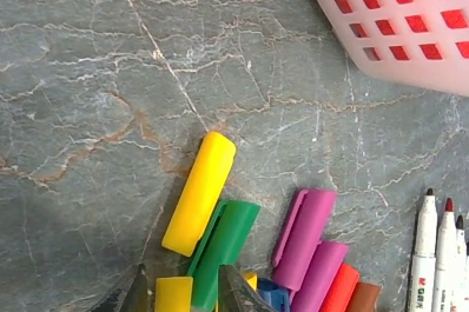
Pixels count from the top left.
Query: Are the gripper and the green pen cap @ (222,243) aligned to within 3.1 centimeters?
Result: Yes
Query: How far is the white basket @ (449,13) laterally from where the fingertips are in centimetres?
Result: right 7.3
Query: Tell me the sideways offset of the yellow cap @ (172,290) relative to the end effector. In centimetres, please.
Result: left 0.3
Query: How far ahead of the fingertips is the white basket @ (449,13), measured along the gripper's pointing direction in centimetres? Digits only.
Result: 4.0
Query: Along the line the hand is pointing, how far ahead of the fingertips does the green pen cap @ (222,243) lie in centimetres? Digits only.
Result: 1.3
